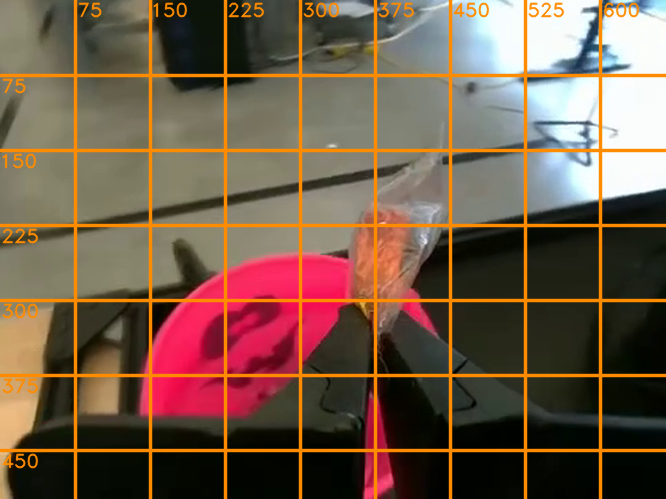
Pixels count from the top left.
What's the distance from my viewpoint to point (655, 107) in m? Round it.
2.4
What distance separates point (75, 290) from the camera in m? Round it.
1.5
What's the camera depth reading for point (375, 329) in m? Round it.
0.1
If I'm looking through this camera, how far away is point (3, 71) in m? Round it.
2.7
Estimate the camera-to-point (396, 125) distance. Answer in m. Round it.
2.3
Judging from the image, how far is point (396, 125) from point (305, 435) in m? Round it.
2.4
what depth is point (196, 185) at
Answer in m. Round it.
1.9
